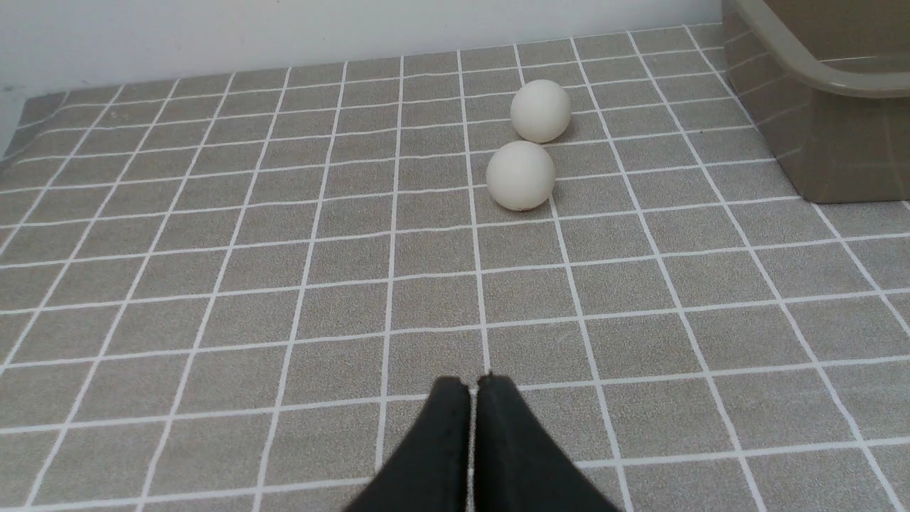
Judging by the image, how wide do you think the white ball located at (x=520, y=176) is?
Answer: roughly 0.039m
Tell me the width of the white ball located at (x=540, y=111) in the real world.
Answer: roughly 0.040m
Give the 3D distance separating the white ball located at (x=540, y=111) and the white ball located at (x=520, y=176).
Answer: roughly 0.076m
